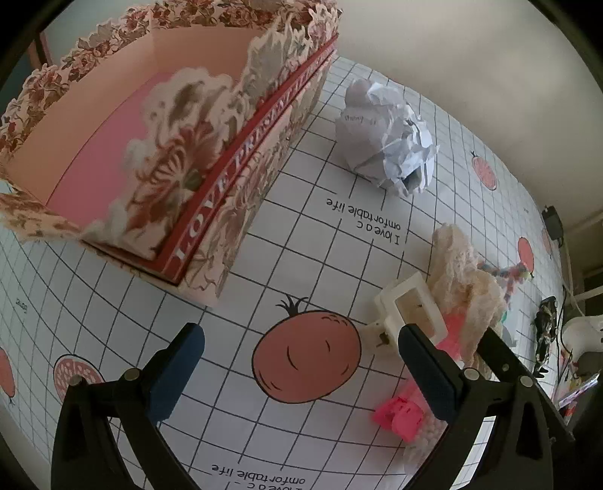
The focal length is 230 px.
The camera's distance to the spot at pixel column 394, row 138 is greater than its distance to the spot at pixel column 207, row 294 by 3.6 centimeters.
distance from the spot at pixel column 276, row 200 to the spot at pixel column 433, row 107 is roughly 33.3 centimeters
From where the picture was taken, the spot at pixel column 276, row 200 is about 16.8 centimeters away.
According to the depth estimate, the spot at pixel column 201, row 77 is 3.5 centimeters from the camera.
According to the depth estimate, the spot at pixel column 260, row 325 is 14.1 centimeters from the camera.
